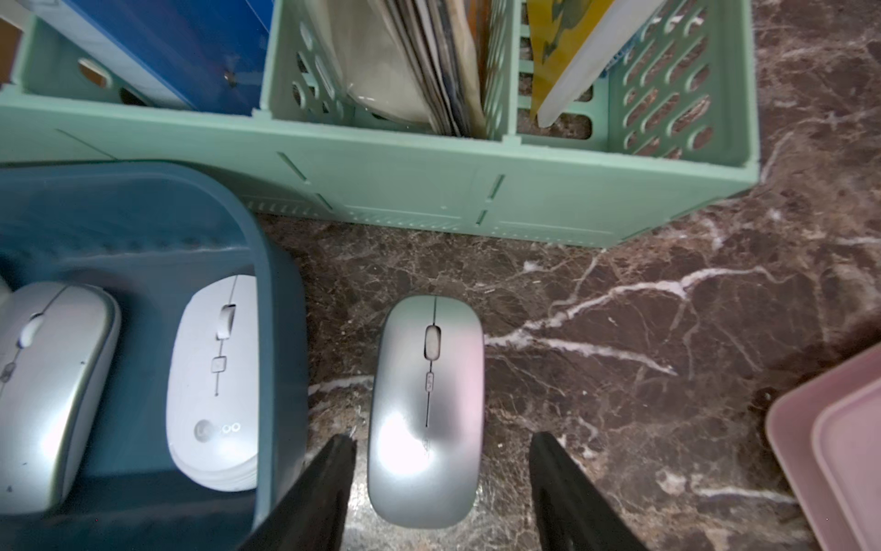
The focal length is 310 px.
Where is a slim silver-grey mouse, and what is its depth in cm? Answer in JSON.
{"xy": [426, 418], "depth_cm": 15.1}
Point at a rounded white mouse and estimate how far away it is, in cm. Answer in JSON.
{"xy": [212, 402], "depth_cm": 14.1}
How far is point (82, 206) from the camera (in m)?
0.137
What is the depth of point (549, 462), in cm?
8.0
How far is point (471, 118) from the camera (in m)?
0.127
